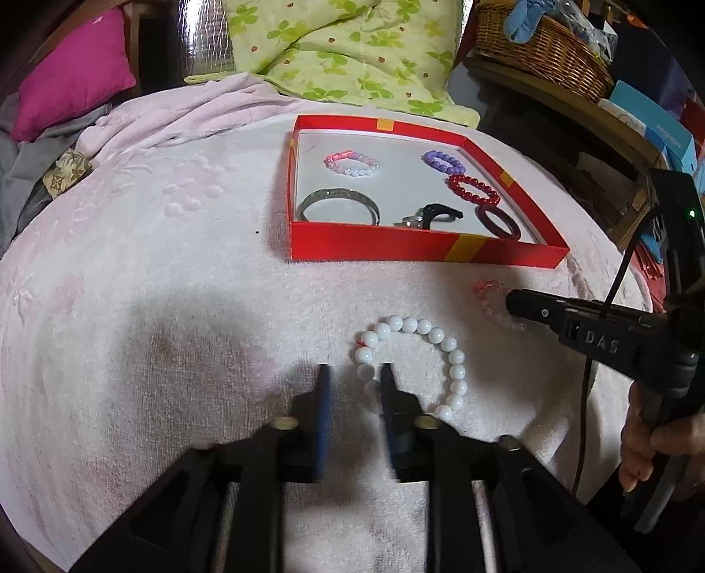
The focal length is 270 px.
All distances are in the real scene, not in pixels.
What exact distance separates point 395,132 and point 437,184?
0.478 feet

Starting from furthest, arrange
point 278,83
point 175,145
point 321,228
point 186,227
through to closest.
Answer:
point 278,83 > point 175,145 > point 186,227 > point 321,228

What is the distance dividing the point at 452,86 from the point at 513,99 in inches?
10.96

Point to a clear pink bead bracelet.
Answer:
(489, 291)

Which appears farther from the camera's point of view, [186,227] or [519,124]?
[519,124]

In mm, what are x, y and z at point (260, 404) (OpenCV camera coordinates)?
(-45, 50, 121)

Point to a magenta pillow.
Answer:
(74, 71)

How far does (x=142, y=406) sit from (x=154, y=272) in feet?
0.319

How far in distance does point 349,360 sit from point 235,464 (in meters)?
0.088

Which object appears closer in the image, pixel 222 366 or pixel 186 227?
pixel 222 366

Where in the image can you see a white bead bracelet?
[410, 325]

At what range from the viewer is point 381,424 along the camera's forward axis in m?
0.125

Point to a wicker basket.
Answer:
(542,53)

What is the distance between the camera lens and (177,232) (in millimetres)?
181

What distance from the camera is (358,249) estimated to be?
17.6cm

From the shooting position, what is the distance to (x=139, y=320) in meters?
0.133

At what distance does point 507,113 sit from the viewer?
2.625ft

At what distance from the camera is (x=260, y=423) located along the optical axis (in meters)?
0.116

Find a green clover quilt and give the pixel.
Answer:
(353, 49)

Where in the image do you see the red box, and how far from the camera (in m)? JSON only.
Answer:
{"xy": [375, 247], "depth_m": 0.177}

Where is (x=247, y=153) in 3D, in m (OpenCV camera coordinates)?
(-0.127, -0.180, 0.274)

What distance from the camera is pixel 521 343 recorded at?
16.5 centimetres

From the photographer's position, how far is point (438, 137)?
0.351 m
